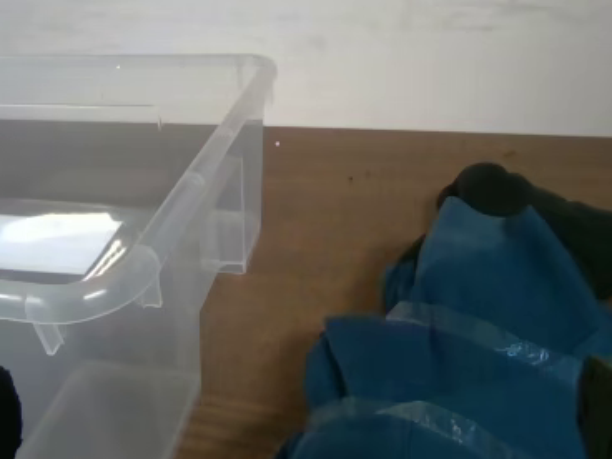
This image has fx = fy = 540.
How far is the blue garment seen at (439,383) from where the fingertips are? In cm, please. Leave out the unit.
15.0
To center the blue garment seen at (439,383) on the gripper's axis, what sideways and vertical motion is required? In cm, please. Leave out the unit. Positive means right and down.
[6.8, 9.1]
